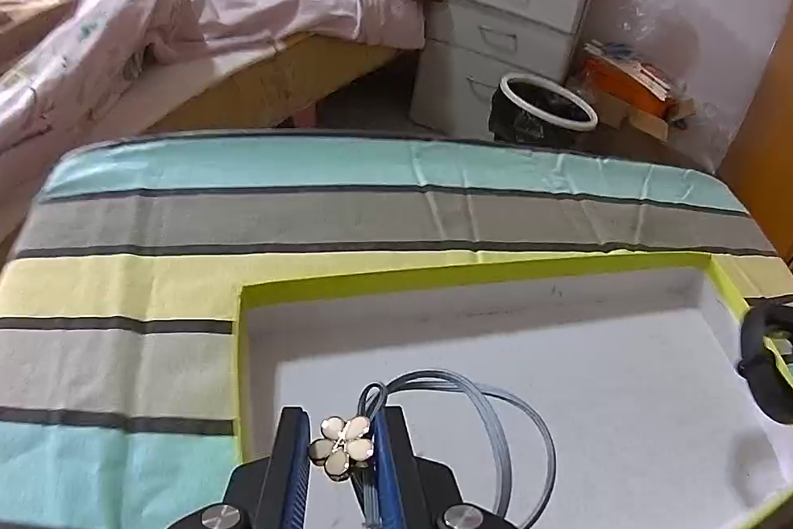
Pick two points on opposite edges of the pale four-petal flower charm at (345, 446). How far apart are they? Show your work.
Physical size: about 1.4 cm
Edge pixels: (324, 420), (359, 464)
Size in pixels = sqrt((359 - 324)^2 + (464 - 420)^2) = 56 px
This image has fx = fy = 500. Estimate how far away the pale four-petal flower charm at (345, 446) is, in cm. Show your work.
Distance = focal length * physical size / size in pixels = 500 * 1.4 / 56 = 12.5 cm
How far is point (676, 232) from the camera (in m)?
0.312
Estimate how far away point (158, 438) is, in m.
0.182
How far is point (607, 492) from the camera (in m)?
0.179
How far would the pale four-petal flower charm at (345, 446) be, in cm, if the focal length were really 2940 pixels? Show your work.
Distance = focal length * physical size / size in pixels = 2940 * 1.4 / 56 = 73.5 cm
